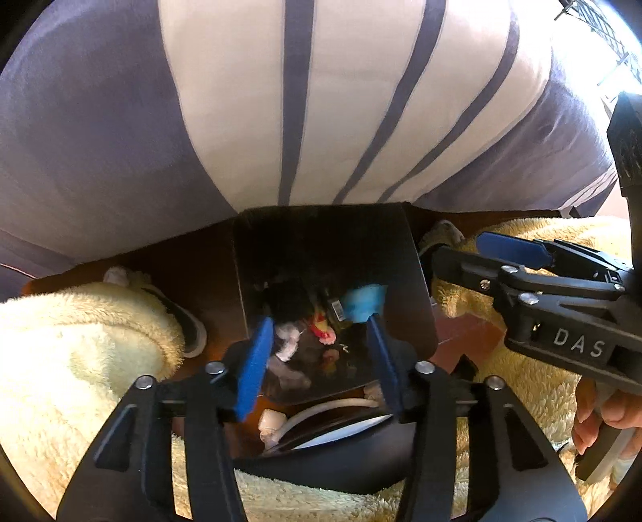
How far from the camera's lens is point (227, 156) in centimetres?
11.0

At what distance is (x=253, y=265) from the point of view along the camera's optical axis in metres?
0.225

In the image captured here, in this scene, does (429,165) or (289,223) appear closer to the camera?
(429,165)

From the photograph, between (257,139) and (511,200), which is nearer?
(257,139)

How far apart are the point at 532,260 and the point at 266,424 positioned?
42.6 centimetres

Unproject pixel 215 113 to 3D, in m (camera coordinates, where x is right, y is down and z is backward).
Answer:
(-0.044, -0.059, -0.082)

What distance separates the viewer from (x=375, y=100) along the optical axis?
0.096m

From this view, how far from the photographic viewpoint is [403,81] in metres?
0.085

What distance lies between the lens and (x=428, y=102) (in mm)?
99

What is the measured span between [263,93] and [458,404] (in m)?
0.132

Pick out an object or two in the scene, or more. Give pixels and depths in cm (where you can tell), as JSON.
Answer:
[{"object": "white tube", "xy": [328, 405], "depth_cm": 33.8}, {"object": "black bin", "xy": [417, 304], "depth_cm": 25.1}, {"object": "light blue wrapper", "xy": [362, 302]}]

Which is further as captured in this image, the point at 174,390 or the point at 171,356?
the point at 171,356

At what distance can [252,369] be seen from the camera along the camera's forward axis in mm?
86

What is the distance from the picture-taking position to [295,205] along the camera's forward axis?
22.3 centimetres

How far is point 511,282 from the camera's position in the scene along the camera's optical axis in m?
0.079

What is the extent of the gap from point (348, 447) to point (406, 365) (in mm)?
195

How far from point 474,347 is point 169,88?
0.648 metres

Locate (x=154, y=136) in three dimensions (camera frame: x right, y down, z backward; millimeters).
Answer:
(-72, -52, -78)
